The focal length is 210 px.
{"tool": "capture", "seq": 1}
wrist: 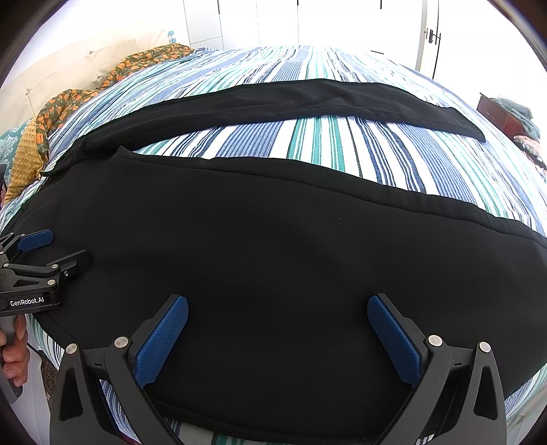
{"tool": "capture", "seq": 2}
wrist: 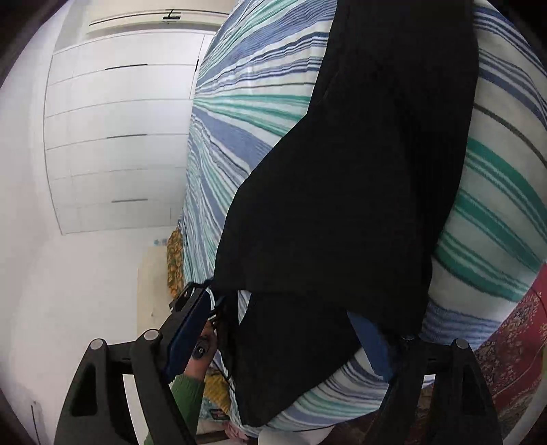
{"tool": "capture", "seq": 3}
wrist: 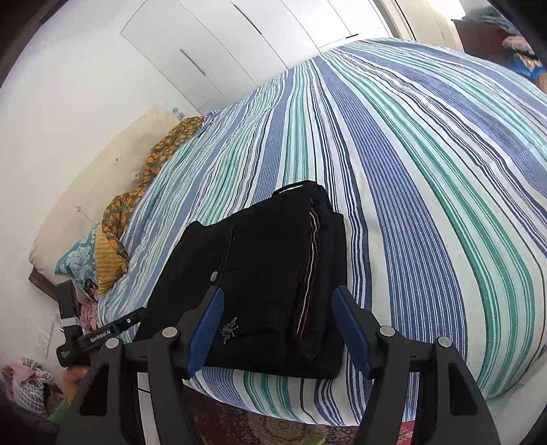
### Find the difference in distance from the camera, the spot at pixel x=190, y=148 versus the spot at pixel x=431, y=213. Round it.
96 cm

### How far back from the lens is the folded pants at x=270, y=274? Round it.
17 cm

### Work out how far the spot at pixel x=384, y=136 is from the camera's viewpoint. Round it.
26 cm

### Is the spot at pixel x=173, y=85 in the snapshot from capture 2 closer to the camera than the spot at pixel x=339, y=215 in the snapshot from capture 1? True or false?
False

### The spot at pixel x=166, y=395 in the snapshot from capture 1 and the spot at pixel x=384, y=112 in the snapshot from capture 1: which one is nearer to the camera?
The spot at pixel x=166, y=395 in the snapshot from capture 1

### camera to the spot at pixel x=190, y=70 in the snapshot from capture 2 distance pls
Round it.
153 cm

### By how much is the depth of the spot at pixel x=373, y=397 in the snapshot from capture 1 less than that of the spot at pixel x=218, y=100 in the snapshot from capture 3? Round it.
199 cm

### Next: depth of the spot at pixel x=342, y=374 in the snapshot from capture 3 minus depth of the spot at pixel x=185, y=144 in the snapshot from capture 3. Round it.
-101 cm

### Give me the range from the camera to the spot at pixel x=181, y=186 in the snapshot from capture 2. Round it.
231 cm

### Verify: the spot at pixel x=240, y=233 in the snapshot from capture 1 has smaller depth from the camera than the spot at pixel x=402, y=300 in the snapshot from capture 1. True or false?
False

